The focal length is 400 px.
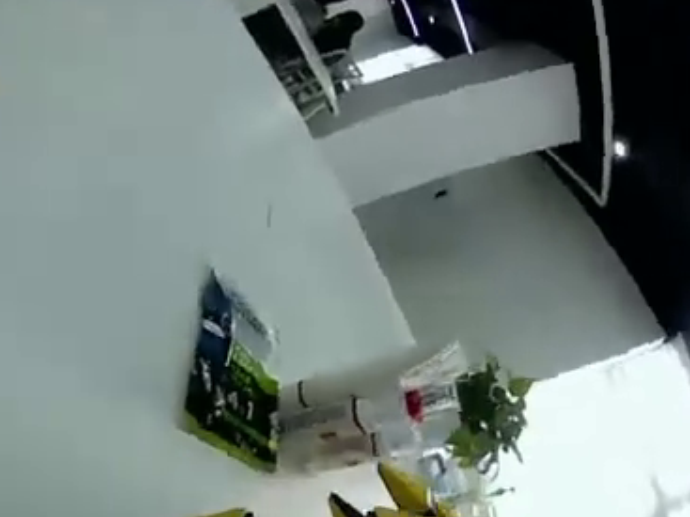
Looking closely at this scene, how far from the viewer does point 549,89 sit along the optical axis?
244.4 cm

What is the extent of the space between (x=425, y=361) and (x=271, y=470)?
0.524 ft

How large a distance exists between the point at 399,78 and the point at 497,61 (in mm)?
776

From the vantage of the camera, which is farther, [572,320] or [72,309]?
[572,320]

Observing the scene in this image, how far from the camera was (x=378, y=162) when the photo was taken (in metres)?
2.84

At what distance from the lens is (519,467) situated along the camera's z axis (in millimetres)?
2069

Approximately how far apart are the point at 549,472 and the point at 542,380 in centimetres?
62.9

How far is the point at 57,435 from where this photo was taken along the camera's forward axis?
0.14 m

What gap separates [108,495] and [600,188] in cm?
365.4

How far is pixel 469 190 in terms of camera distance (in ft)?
11.93

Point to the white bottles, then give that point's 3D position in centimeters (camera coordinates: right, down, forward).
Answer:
(345,420), at (0.1, 13.2, 30.8)

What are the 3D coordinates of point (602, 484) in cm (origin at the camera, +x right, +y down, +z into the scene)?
(165.4, 127.3, 178.1)

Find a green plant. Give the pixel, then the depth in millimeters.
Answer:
[495, 410], 1028 millimeters

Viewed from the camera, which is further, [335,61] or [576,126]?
[335,61]

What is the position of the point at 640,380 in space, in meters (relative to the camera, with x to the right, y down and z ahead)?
(2.059, 0.705, 2.081)

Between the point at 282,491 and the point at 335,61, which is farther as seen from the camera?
the point at 335,61

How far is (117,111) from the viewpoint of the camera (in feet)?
0.90

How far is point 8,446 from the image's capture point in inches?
4.33

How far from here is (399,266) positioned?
335.9 cm
